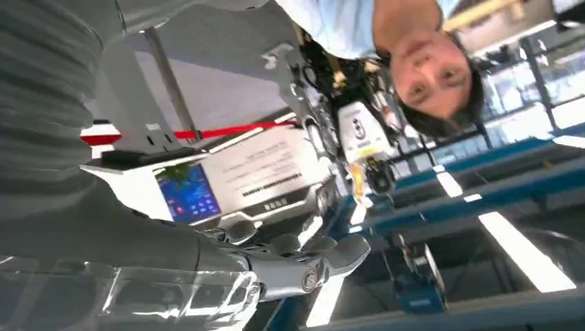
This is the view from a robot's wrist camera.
Q1. what depth is the point at [327, 76] at
[meters] Number only.
A1. 1.96

Q2. what depth is the point at [508, 36] at
[meters] Number only.
A2. 2.33

Q3. what depth is the point at [263, 156] at
[meters] Number only.
A3. 8.52

Q4. what depth is the point at [348, 94] at
[meters] Number only.
A4. 1.96

